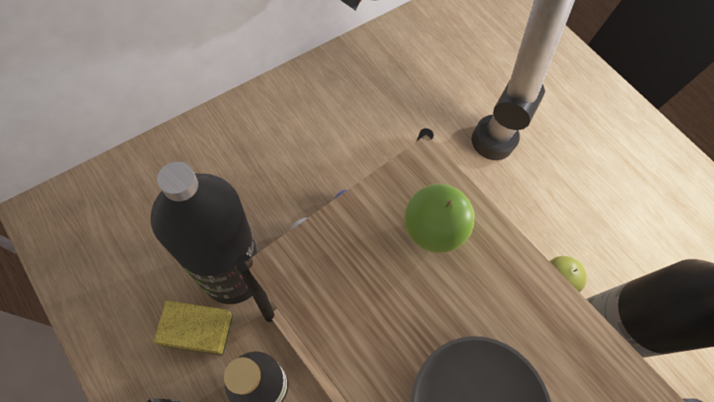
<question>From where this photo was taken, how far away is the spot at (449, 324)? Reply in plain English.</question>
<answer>41cm.</answer>
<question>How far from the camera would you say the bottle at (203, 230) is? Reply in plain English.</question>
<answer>Around 44cm.</answer>
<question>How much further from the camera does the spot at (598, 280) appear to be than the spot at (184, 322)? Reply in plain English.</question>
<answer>Approximately 11cm.</answer>
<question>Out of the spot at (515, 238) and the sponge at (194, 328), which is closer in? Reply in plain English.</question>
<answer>The spot at (515, 238) is nearer the lens.</answer>
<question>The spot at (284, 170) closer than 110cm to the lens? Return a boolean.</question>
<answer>True</answer>
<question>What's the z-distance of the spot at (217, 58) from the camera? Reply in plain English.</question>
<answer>I'd estimate 73cm.</answer>
